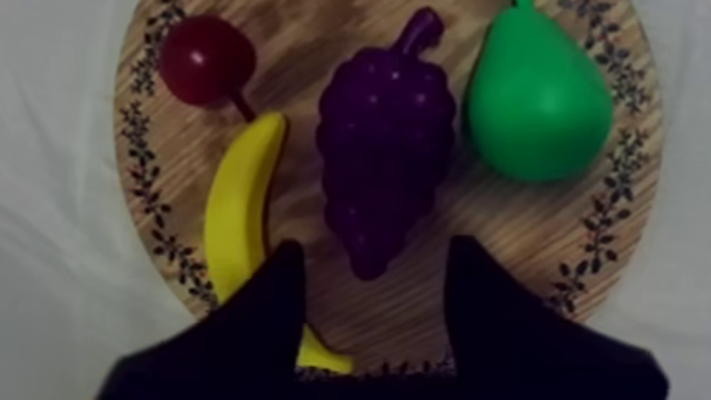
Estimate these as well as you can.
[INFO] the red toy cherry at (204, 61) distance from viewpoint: 26.6 cm
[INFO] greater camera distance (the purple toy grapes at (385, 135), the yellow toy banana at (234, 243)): the yellow toy banana
